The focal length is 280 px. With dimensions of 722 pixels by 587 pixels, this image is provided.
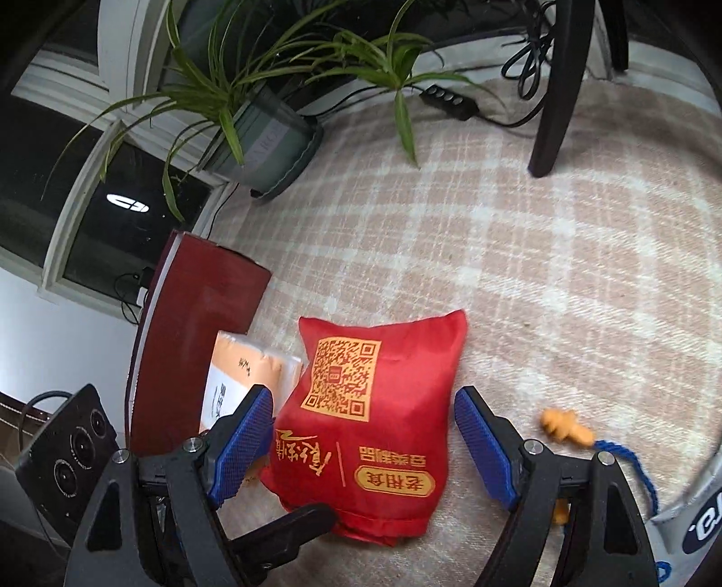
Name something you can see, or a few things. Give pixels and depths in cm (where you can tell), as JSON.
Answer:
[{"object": "grey sachet", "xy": [695, 524]}, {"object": "checked cloth", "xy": [564, 271], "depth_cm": 10.5}]

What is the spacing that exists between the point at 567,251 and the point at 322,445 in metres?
0.14

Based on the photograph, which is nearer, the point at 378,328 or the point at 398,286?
the point at 378,328

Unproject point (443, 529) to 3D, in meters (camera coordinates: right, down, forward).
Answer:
(0.040, 0.107, 0.103)

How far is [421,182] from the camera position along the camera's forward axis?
0.589 ft

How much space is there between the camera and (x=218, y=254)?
0.751 feet

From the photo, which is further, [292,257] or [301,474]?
[292,257]

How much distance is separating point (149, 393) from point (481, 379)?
289 mm

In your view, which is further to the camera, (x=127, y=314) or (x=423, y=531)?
(x=127, y=314)

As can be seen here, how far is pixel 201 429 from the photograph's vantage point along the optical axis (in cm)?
19.9

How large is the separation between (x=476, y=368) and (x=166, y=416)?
0.30 metres

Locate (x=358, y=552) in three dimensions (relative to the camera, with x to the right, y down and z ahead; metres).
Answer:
(-0.002, 0.146, 0.124)

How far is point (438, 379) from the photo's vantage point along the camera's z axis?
10.8cm

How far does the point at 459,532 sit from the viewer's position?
97 mm

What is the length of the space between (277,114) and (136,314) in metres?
0.54

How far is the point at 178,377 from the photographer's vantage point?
23.2cm

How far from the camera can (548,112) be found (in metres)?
0.09

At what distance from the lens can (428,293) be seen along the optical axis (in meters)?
0.15
